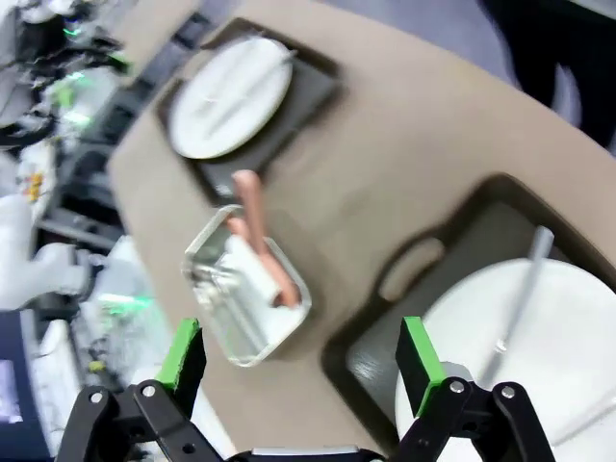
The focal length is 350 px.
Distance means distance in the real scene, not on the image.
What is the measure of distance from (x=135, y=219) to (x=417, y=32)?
162.5 centimetres

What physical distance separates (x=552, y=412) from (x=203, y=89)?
0.739 m

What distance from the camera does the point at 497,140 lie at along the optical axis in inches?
14.11

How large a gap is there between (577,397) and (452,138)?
0.320 metres

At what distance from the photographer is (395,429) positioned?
322mm

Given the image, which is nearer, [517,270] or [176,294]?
[517,270]

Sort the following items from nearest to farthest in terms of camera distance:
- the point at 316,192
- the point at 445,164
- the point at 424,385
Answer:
the point at 424,385, the point at 445,164, the point at 316,192

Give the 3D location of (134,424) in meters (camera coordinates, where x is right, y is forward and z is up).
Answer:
(-0.053, 0.085, -0.057)

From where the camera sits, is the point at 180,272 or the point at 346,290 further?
the point at 180,272

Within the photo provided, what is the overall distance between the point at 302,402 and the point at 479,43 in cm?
167.0

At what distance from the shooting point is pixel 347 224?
42.1cm

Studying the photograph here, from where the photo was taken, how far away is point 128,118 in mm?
1505

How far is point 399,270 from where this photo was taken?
14.77 inches

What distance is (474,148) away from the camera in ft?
1.214

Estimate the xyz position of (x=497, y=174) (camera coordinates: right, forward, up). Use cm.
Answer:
(19.1, 31.9, 6.3)

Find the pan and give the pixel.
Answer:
(245, 289)

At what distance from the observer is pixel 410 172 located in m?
0.401

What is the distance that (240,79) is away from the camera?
1.939 feet
